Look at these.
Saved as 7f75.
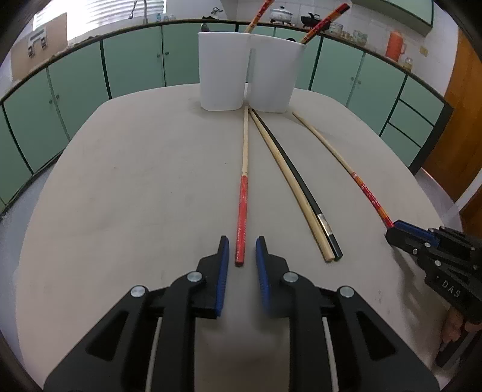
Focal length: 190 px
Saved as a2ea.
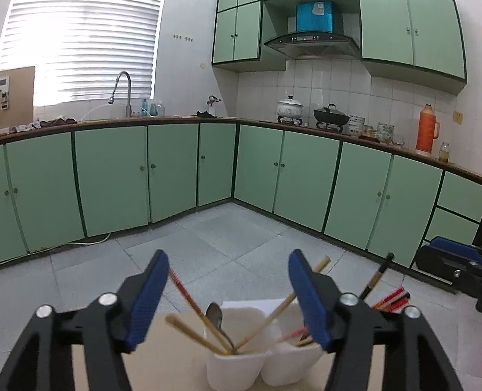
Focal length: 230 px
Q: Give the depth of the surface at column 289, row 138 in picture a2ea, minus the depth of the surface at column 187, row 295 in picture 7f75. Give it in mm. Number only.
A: 1655
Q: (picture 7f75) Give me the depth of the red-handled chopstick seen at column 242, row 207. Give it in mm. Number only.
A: 145
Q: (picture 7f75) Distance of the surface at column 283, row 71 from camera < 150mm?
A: no
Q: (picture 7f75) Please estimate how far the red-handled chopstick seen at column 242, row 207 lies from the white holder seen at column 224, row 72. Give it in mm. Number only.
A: 190
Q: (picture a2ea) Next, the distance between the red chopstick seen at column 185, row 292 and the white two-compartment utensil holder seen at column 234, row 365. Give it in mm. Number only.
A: 97
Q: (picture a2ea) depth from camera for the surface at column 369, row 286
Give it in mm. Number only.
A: 190
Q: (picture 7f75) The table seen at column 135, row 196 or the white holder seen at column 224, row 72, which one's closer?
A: table
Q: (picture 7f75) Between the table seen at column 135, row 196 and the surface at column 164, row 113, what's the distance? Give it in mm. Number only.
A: 166
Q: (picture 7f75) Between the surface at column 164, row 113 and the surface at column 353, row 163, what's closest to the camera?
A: surface at column 353, row 163
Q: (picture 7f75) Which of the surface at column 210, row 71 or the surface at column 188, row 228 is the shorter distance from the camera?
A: surface at column 188, row 228
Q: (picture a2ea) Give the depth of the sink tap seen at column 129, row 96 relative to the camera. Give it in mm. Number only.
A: 1594
